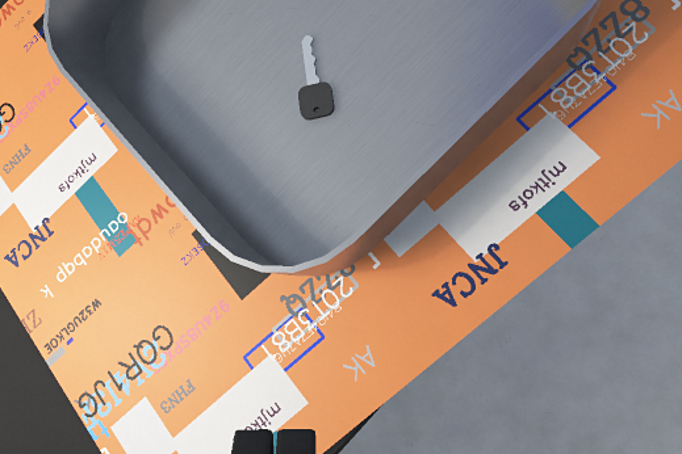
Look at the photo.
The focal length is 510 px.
Along the gripper's own axes, the key at 314,88 is offset from the fingertips by 8 millimeters right, 42 millimeters up and 230 millimeters forward.
Measured from the fingertips in the gripper frame, the bin at 377,8 lies 46 millimeters right, 85 millimeters up and 249 millimeters forward.
For alignment with the spot at pixel 136,366, the direction of travel is left.
From the hand's current position, the spot at pixel 249,360 is to the left.
